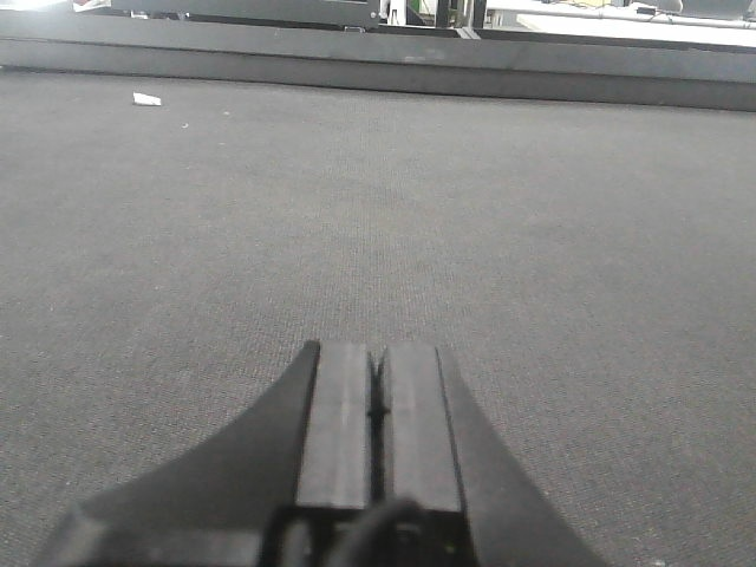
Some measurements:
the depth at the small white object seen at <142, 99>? 29.9 inches
